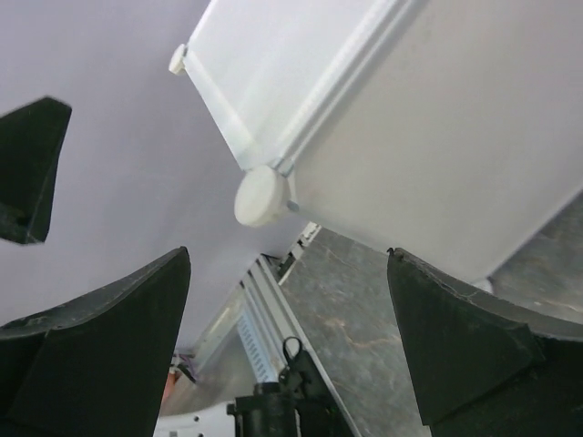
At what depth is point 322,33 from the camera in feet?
0.668

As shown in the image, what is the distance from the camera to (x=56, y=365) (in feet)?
0.212

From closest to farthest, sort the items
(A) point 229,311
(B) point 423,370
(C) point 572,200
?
(B) point 423,370 → (C) point 572,200 → (A) point 229,311

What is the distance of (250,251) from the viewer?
0.682 meters

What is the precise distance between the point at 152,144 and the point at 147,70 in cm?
9.9

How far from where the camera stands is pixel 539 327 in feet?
0.230

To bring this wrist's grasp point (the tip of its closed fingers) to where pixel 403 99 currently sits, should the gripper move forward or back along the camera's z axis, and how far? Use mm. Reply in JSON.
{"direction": "forward", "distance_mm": 52}

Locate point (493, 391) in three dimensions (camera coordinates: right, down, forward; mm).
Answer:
(41, 35, 72)

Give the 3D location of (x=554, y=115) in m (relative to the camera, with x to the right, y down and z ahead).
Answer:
(0.194, -0.077, 0.260)

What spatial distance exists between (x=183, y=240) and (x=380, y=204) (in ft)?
1.444

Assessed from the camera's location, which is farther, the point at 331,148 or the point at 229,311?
the point at 229,311

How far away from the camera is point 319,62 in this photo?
0.198 m

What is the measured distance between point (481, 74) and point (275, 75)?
4.94 inches

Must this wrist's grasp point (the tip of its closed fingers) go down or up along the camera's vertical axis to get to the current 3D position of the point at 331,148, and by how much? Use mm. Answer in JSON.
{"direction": "up", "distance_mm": 57}

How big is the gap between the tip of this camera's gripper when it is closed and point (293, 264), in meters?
0.485

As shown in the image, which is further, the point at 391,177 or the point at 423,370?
the point at 391,177

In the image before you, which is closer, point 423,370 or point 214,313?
point 423,370

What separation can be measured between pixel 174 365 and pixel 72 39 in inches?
23.93

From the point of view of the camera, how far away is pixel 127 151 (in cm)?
48.7

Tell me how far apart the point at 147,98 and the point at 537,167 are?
44.1 centimetres

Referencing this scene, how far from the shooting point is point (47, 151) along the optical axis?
0.181m

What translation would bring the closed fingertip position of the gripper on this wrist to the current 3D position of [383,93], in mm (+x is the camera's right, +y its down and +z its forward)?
(52, -86, 44)

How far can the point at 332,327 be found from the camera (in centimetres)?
52.5

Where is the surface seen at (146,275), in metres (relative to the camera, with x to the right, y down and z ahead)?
(-0.045, 0.017, 0.110)

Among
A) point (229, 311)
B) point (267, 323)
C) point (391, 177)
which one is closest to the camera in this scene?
point (391, 177)

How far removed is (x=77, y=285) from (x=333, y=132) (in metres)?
0.551

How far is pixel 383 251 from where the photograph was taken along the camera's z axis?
10.95 inches
